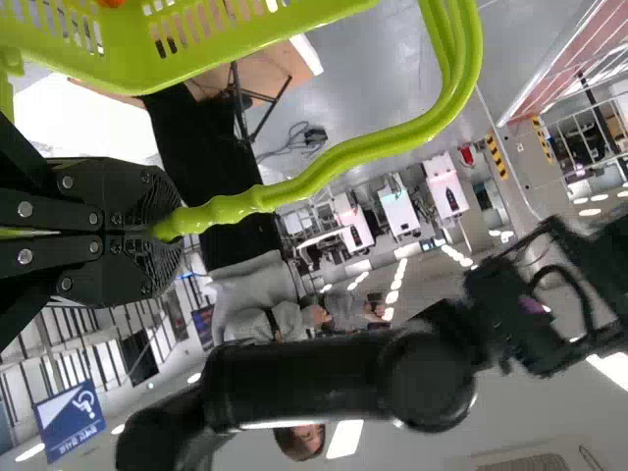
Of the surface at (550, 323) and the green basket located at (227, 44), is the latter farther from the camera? Yes.
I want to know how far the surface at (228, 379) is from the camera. 13.4 in.
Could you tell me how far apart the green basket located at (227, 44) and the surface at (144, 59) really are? 3.3 in.
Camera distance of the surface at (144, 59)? 15.2 in.
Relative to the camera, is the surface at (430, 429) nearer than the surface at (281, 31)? Yes.
